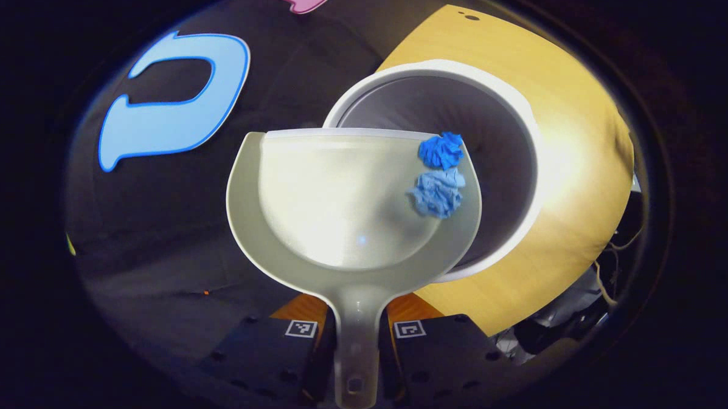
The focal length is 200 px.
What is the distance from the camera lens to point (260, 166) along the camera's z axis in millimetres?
147

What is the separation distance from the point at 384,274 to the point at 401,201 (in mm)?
67

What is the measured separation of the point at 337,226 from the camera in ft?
0.490

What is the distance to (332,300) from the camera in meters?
0.100

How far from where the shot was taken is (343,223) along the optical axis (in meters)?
0.150

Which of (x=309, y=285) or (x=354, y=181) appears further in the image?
(x=354, y=181)

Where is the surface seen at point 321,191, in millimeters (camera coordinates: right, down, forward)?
(-34, -12, 151)

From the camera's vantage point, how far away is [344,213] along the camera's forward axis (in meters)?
0.151

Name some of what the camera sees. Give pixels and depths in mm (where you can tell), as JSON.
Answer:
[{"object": "darker blue ball", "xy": [442, 151]}, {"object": "paler blue ball", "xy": [438, 192]}, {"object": "white garbage bin", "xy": [530, 163]}, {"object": "dustpan", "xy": [337, 200], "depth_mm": 152}]

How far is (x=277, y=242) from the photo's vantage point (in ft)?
0.454

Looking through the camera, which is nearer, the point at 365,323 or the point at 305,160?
the point at 365,323

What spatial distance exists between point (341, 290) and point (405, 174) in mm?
113

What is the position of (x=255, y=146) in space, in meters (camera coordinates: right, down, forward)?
(-0.092, -0.058, 0.141)

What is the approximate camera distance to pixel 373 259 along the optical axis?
0.144m

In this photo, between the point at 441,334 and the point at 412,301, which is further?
the point at 412,301

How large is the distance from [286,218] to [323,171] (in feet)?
0.170

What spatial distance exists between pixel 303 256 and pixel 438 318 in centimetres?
11.0

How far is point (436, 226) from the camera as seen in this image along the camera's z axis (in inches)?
6.03
